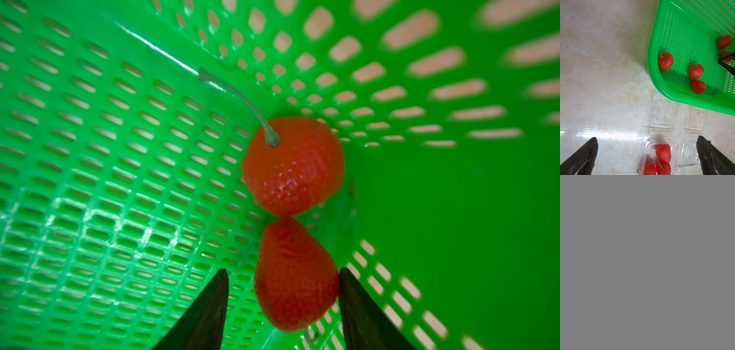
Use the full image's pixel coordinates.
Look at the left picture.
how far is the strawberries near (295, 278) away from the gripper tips 0.9 cm
